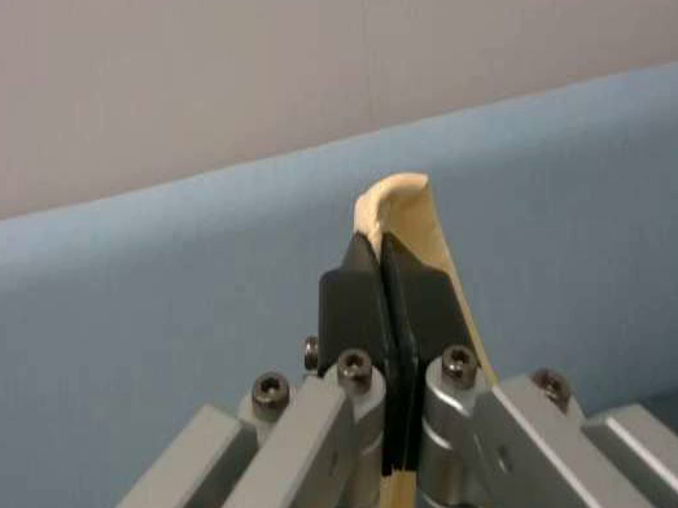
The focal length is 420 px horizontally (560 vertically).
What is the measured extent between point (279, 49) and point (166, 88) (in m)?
0.153

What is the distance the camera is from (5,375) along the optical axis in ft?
1.592

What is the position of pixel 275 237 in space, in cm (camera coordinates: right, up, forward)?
(-7.7, 1.5, 51.1)

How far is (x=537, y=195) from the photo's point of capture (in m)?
0.564

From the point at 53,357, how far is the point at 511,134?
24.06 inches

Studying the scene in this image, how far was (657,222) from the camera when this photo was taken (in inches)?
23.91

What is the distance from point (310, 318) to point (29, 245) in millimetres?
337

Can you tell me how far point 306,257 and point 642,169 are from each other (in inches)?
18.54

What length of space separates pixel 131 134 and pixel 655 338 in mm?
818

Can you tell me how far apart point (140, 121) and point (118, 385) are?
0.257 metres

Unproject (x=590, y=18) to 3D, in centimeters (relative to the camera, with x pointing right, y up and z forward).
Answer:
(38.9, 27.2, 65.4)

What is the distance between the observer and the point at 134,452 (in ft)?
1.788

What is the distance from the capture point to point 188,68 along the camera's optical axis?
21.61 inches

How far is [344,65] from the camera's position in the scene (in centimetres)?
59.7

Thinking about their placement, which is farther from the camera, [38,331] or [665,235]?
[665,235]

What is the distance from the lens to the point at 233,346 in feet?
1.748

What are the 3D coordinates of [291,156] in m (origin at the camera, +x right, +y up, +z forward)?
(-0.063, 0.095, 0.549)

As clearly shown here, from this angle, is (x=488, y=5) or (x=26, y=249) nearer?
(x=26, y=249)

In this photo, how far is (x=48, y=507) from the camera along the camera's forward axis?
1.782 feet

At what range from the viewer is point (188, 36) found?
0.538 metres
